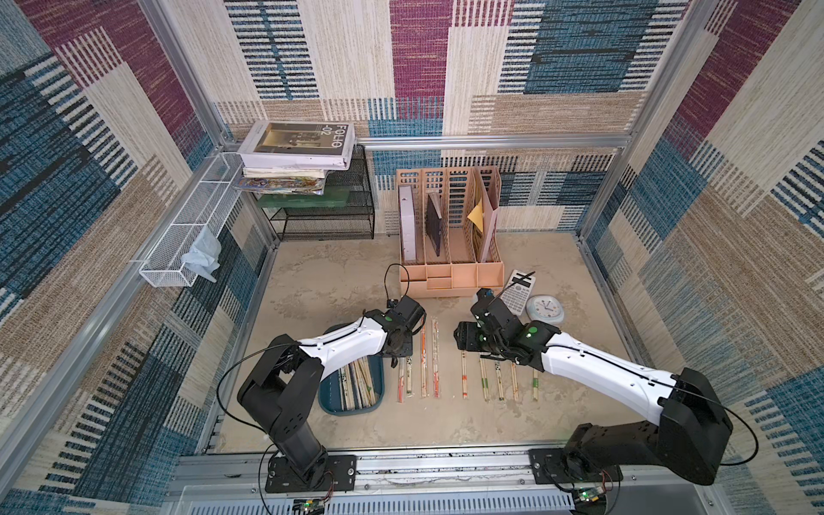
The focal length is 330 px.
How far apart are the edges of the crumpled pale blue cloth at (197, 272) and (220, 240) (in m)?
0.106
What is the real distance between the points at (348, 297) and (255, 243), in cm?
41.4
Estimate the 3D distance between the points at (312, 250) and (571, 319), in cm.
91.0
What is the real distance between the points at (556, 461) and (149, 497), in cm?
89.6
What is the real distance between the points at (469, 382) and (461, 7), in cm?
90.5
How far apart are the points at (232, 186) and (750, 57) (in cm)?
115.1
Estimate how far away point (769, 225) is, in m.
0.608
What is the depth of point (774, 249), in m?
0.603
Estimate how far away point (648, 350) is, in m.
0.949
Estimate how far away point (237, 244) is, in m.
1.046
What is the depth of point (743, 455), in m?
0.678
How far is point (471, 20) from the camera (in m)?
0.740
